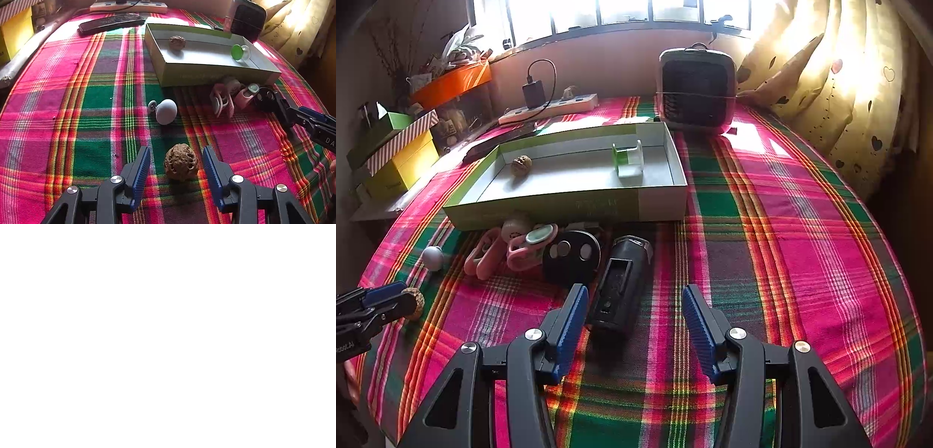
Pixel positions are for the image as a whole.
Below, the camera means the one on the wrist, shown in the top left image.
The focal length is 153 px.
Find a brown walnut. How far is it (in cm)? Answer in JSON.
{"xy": [181, 162], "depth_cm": 10.8}
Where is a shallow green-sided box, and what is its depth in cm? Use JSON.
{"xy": [215, 71], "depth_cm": 18.9}
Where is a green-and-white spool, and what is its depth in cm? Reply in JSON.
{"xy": [239, 52], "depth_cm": 27.6}
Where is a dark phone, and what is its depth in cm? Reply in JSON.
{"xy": [111, 23], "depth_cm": 27.9}
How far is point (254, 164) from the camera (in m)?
0.15
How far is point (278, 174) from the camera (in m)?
0.14
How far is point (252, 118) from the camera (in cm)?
19.1
